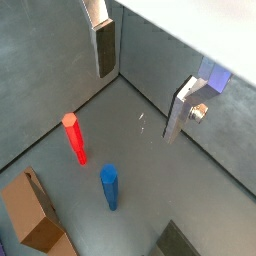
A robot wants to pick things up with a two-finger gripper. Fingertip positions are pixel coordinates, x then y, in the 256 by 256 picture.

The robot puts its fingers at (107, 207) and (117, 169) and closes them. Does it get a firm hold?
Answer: Yes

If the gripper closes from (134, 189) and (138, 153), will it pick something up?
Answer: No

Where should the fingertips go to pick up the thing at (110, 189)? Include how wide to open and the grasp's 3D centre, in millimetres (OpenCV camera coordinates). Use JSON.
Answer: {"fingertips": [[94, 190], [125, 181]], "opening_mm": 44, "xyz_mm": [-21, 61, 225]}

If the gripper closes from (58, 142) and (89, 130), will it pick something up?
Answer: Yes

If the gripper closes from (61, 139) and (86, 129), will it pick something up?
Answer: Yes

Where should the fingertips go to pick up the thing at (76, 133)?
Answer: [[62, 142], [86, 129]]

